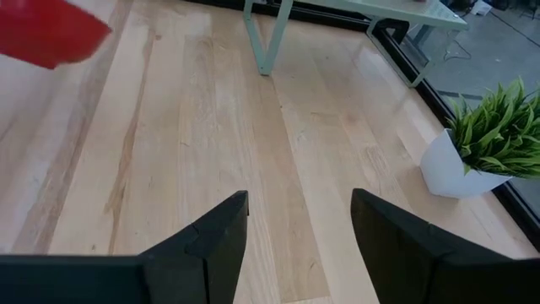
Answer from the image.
<question>how far forward along the gripper's axis is the small green potted plant relative to the finger tips
Use cm.</question>
<answer>17.5</answer>
<question>Tell me whether the small green potted plant sits left of the fingers. True or false?</question>
<answer>false</answer>
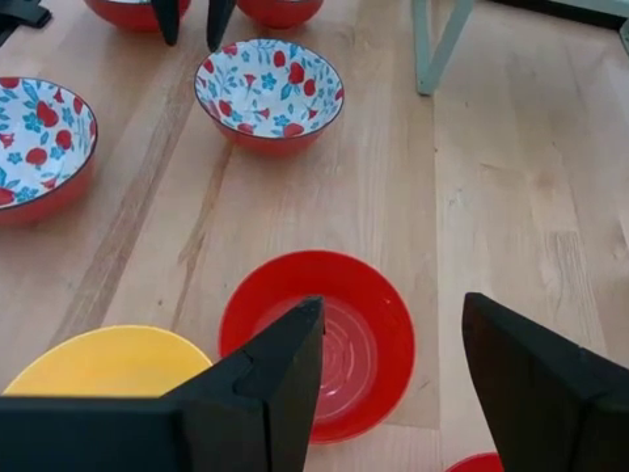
<question>how far forward along the gripper's axis is the white floral bowl at (x=11, y=123) relative to the finger tips
Use cm.</question>
<answer>23.1</answer>
<question>Tell me whether the yellow bowl at (x=121, y=361) sits left of the fingers. True or false?</question>
<answer>true</answer>
